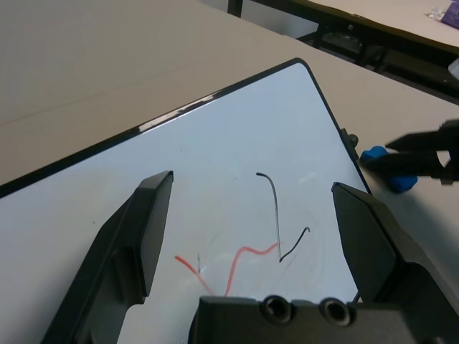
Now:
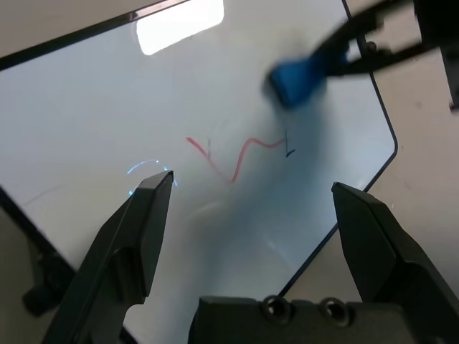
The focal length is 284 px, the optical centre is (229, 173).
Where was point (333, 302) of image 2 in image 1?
on the gripper
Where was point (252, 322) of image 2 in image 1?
on the gripper
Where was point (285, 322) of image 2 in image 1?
on the gripper
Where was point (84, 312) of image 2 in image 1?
on the gripper
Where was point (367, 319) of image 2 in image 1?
on the gripper
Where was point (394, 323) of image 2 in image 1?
on the gripper
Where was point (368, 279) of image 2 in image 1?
on the gripper
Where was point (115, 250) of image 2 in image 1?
on the gripper
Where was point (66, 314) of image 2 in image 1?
on the gripper
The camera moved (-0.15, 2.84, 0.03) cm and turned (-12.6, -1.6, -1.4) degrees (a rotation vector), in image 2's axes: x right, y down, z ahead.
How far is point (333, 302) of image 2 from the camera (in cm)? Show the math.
In image 1: it moves with the camera, so can't triangulate
Estimated depth ≈ 6.1 cm
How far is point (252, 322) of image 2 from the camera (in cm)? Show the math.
In image 1: it moves with the camera, so can't triangulate
Estimated depth ≈ 5.7 cm
